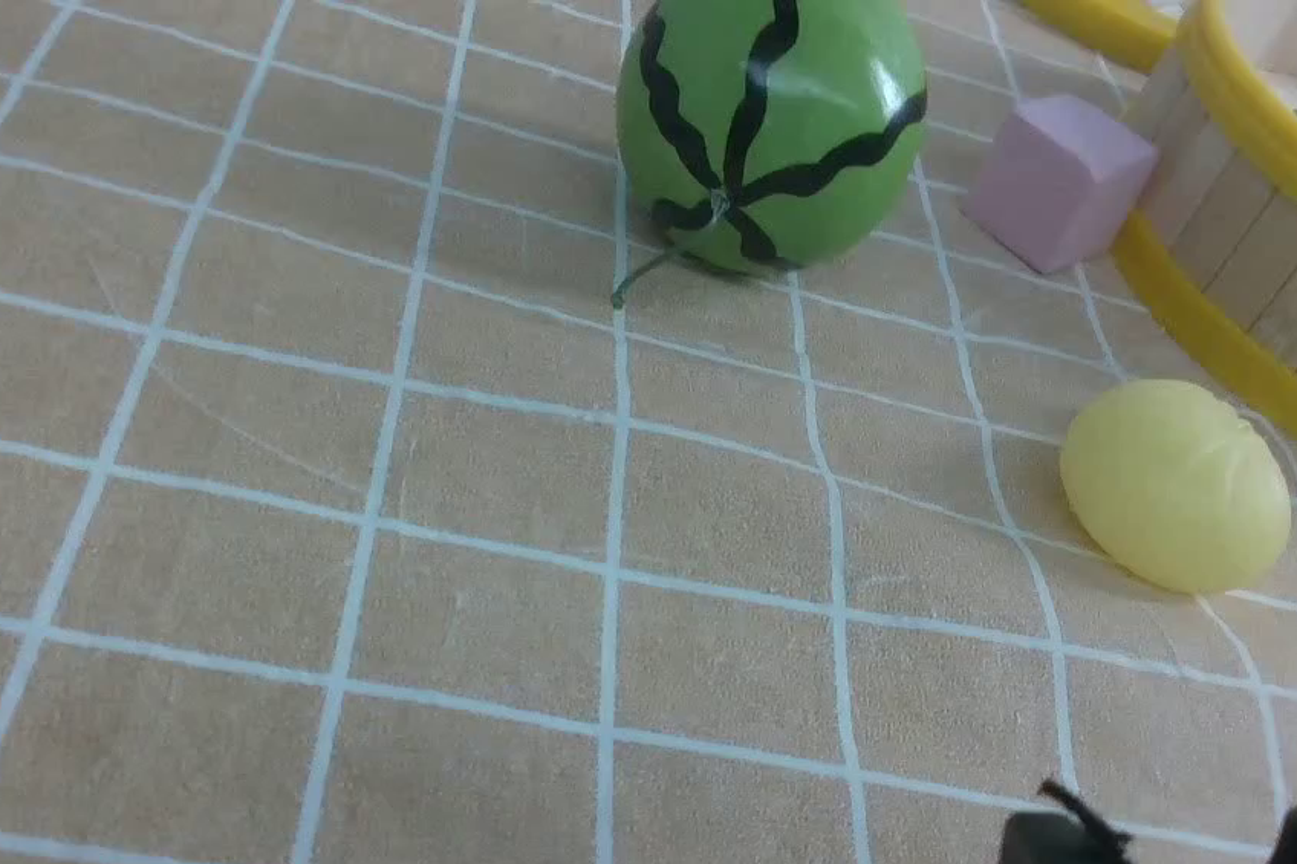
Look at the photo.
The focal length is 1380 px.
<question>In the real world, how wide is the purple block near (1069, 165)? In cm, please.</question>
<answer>Roughly 4.6 cm.</answer>
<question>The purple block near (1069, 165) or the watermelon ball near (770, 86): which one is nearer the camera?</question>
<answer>The watermelon ball, it seems.</answer>
